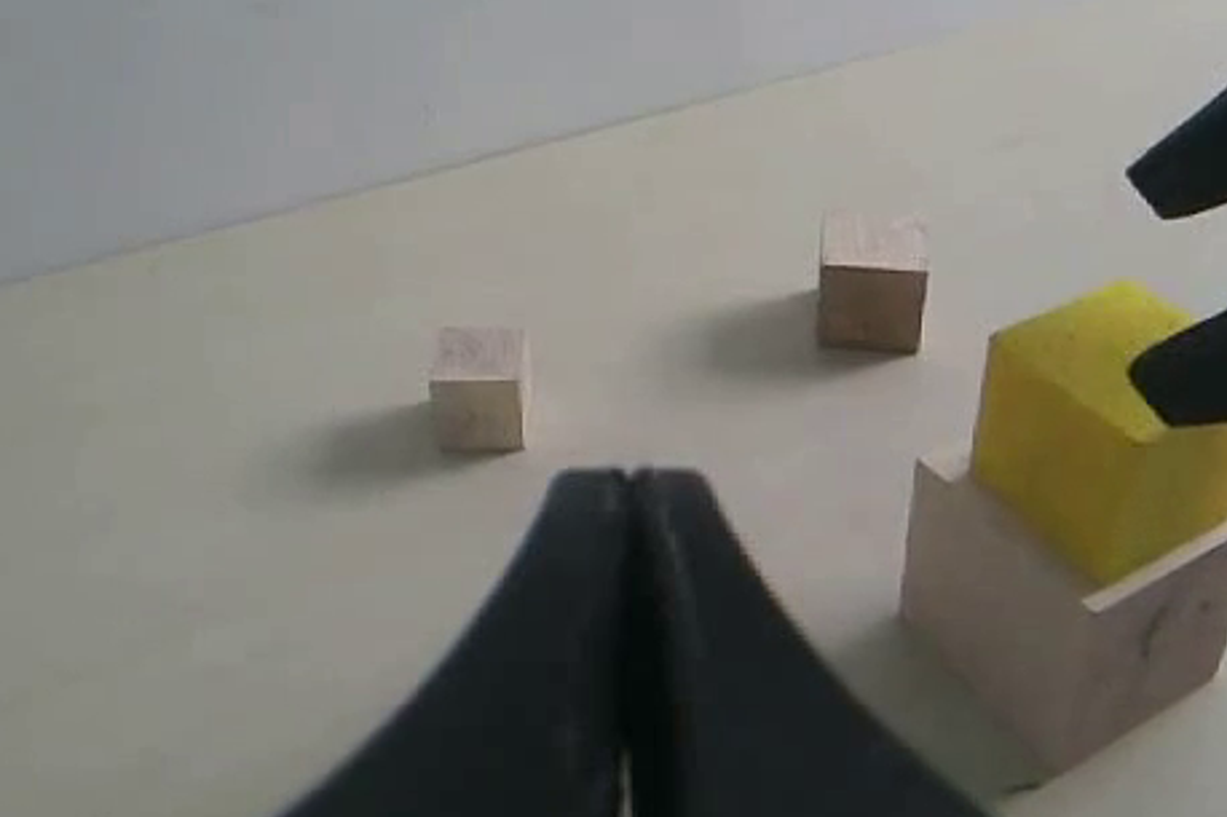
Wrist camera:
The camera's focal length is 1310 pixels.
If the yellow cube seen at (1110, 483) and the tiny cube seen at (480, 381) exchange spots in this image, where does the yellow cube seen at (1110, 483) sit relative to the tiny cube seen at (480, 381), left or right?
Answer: left
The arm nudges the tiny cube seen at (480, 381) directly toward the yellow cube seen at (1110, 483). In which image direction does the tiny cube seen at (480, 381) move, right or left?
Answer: right
